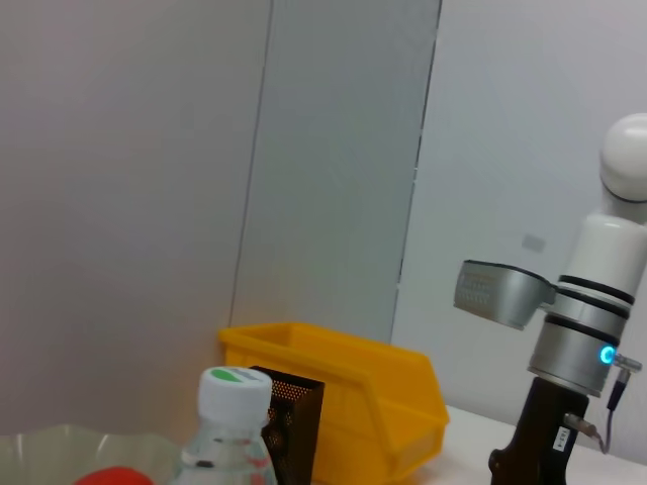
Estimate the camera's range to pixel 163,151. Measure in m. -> It's about 0.544 m away.
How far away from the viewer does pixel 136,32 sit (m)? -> The depth is 0.500 m.
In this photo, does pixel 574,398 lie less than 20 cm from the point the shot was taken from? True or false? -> false
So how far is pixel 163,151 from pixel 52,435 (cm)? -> Roughly 25.1 cm.
